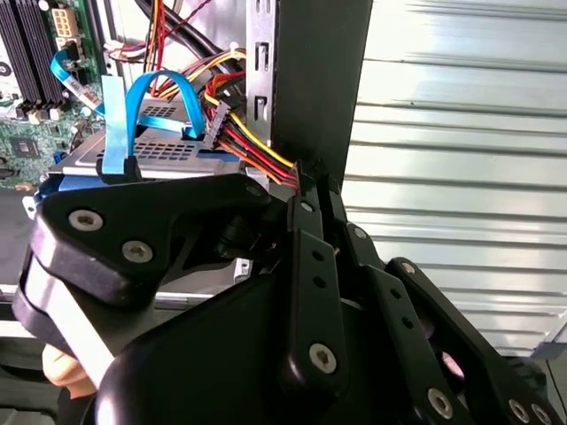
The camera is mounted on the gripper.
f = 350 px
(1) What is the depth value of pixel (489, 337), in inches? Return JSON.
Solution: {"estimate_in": 20.4}
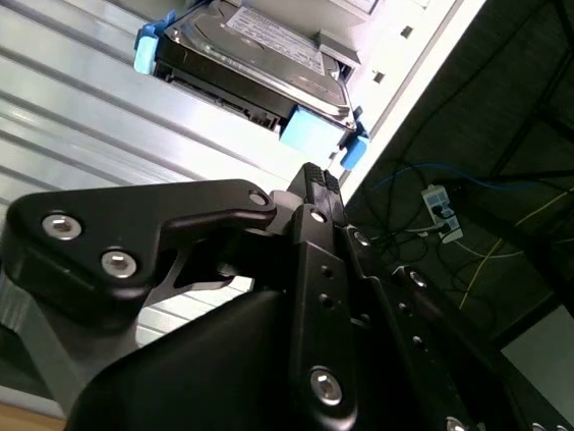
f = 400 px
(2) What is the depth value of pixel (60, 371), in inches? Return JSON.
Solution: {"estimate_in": 2.6}
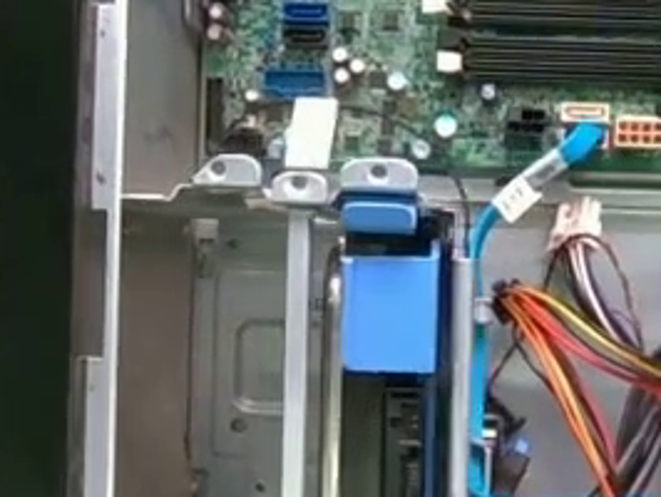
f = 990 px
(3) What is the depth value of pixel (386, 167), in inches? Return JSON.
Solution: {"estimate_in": 8.7}
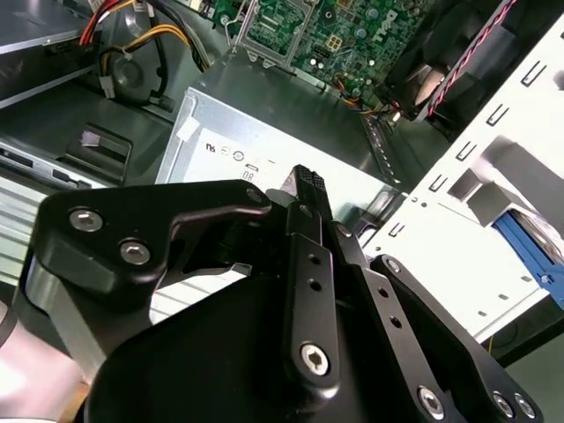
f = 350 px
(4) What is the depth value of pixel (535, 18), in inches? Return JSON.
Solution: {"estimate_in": 6.2}
